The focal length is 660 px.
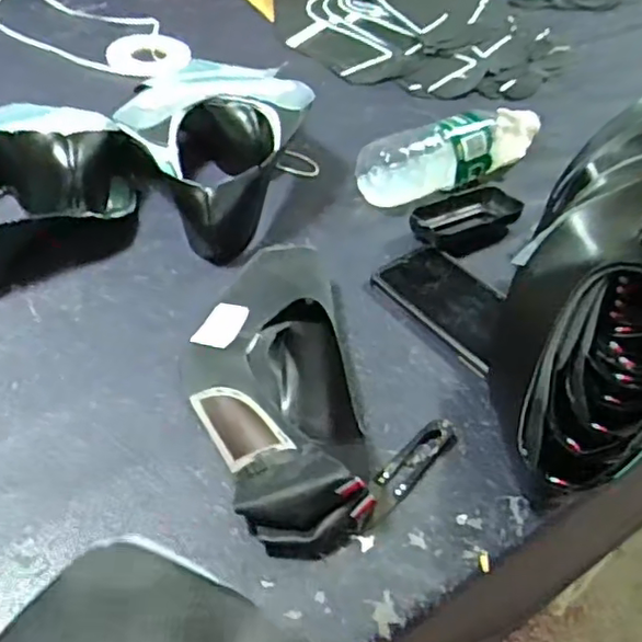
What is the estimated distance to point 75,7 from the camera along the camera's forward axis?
91.8cm

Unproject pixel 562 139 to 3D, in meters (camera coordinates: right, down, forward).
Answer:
(0.284, -0.213, 0.782)

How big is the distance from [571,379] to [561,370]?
10mm

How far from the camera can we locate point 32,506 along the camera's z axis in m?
0.41

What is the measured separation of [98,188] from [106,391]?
0.664 feet

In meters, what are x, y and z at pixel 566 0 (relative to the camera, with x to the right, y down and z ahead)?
(0.400, -0.521, 1.080)

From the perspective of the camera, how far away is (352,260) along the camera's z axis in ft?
1.98

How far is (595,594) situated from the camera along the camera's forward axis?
1097mm

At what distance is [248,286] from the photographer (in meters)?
0.54

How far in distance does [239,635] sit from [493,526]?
20.9 cm

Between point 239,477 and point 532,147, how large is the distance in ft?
1.75

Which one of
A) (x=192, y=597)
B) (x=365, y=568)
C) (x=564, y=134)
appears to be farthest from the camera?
(x=564, y=134)

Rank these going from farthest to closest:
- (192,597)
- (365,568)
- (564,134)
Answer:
(564,134) → (365,568) → (192,597)

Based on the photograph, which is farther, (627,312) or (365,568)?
(627,312)

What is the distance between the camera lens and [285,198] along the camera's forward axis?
0.66 meters

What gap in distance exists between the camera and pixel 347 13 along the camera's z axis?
0.92 metres

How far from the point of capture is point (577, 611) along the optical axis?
3.564 ft

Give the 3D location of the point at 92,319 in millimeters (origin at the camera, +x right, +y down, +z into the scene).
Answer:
(-180, -1, 523)

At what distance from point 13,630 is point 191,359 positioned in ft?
0.87

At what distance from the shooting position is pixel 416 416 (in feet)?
1.54

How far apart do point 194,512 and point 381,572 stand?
12.1 centimetres

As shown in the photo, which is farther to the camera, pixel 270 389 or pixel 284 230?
pixel 284 230

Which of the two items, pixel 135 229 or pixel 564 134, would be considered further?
pixel 564 134
